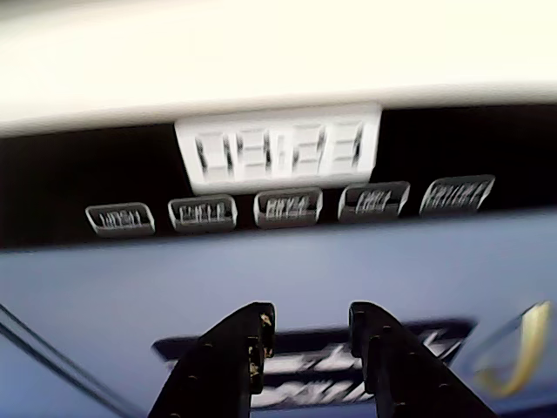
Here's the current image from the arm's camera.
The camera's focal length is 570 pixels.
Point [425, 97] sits 167 mm from the camera.
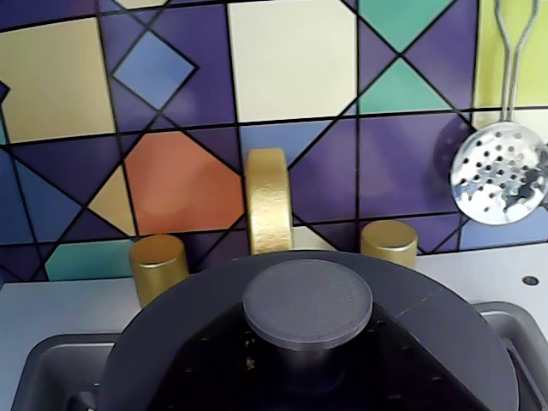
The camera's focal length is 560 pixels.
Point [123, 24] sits 247 mm from the camera.
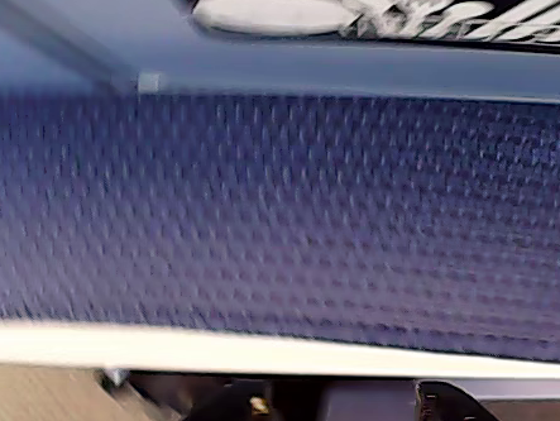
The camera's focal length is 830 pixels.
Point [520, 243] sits 289 mm from the camera.
